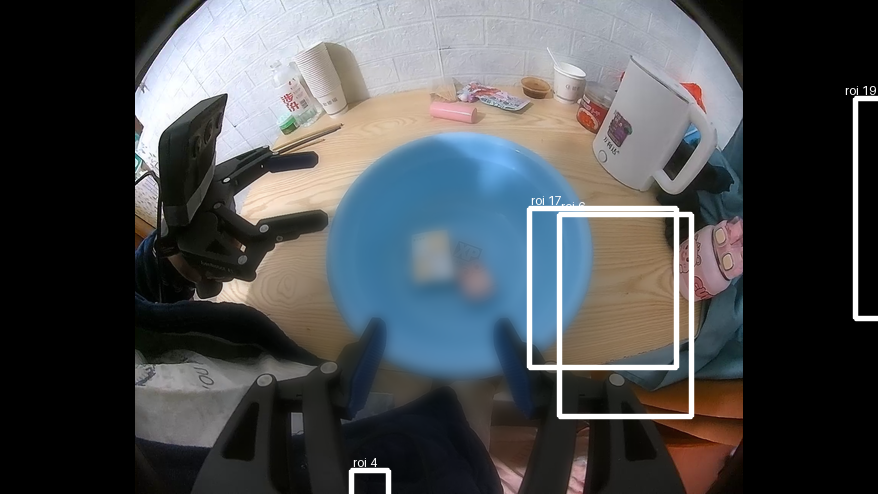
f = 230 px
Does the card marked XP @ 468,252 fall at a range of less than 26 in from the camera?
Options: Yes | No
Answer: Yes
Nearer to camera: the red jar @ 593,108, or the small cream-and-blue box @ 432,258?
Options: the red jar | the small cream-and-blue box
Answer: the small cream-and-blue box
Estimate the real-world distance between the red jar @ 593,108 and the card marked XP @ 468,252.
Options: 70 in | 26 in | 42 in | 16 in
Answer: 16 in
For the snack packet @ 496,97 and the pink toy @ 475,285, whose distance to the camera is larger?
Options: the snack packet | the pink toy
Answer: the snack packet
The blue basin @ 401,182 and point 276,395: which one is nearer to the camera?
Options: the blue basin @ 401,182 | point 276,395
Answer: point 276,395
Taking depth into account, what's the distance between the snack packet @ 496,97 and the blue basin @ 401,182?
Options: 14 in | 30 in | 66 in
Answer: 14 in
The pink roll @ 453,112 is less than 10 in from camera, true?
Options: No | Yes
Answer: No
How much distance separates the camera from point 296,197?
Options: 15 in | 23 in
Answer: 15 in
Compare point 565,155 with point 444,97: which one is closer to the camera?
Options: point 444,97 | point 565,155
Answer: point 565,155
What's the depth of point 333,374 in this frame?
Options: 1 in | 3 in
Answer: 3 in
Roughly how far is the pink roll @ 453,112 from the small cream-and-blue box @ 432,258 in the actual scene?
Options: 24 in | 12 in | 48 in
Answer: 12 in
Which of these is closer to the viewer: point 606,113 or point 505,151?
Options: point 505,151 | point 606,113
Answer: point 505,151
